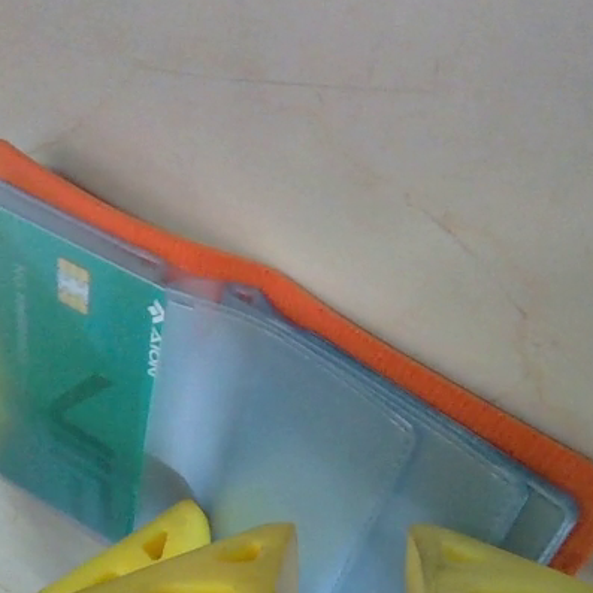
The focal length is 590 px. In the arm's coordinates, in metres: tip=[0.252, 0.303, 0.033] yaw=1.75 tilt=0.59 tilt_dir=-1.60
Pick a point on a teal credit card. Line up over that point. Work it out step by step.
Teal credit card: at (69, 323)
Going straight down, the gripper lands at: (393, 509)
Gap right in the image ≈ -0.075 m
Gap up in the image ≈ 0.024 m
Image right, in the arm's axes = (cos(yaw), sin(yaw)) = (cos(1.75), sin(1.75)) = (-0.178, 0.984)
Image up, in the arm's axes = (-sin(yaw), cos(yaw)) = (-0.984, -0.178)
Move = gap right × image right + gap up × image up = -0.075 × (-0.178, 0.984) + 0.024 × (-0.984, -0.178) = (-0.010, -0.078) m
New position = tip + move = (0.252, 0.303) + (-0.010, -0.078) = (0.242, 0.225) m
Distance to move = √((-0.010)² + (-0.078)²) = 0.079 m
Lined up to begin with (within 0.02 m)? 0.079 ≥ 0.02, so no
